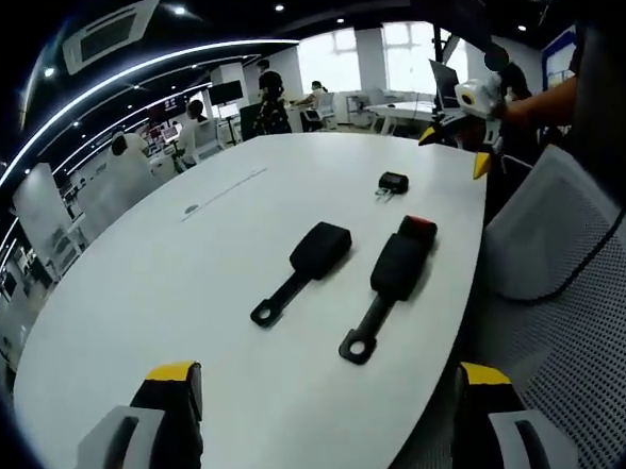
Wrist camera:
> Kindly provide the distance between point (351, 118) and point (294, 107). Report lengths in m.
1.25
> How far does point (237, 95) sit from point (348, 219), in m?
3.62
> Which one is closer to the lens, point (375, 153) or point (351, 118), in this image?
point (375, 153)
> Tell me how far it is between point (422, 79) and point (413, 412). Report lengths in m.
4.74
